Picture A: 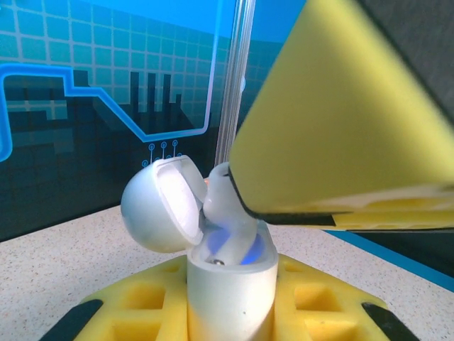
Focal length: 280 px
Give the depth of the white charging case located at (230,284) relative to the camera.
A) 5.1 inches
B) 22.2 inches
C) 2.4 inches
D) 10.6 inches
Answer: C)
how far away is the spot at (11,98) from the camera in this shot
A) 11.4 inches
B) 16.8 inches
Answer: B)
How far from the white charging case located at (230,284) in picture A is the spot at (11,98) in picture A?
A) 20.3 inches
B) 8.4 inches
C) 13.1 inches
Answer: A)
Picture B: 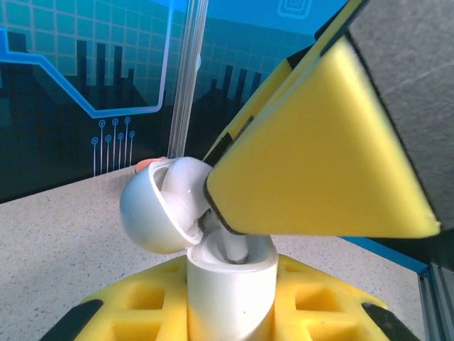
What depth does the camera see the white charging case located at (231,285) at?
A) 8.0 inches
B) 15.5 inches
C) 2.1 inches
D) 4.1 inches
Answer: C)
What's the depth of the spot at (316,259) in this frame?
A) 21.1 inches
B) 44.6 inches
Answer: A)
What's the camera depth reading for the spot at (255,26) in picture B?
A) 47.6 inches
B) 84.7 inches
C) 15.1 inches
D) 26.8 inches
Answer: D)
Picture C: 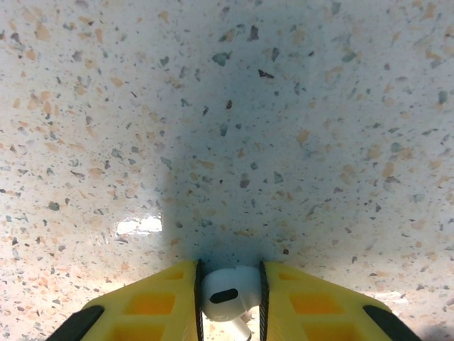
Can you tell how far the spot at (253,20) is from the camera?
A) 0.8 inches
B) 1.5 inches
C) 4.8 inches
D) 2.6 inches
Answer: D)
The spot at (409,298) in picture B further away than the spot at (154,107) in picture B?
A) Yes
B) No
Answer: B)
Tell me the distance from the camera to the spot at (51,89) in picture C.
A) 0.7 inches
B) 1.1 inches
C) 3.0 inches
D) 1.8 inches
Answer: C)
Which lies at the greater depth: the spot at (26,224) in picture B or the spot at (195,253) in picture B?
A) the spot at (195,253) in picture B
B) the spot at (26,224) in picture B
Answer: B)
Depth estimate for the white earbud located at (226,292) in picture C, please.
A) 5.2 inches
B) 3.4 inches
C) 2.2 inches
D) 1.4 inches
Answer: B)
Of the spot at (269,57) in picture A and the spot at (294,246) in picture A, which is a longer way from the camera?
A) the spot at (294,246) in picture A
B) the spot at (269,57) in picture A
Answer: B)
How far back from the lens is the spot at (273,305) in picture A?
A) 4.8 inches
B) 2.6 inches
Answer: B)
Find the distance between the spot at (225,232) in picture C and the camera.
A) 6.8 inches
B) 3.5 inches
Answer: B)
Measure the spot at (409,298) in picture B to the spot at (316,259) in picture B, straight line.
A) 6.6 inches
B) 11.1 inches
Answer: A)
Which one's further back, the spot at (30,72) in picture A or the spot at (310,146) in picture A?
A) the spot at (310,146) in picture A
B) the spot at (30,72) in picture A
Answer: B)
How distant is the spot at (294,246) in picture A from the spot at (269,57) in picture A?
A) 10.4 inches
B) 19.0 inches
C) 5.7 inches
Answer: B)
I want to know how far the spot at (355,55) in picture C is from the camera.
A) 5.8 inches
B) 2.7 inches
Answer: B)
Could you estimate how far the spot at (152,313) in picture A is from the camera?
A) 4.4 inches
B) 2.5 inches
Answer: B)
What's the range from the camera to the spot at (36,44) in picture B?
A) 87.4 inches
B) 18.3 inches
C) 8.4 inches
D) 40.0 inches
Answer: B)
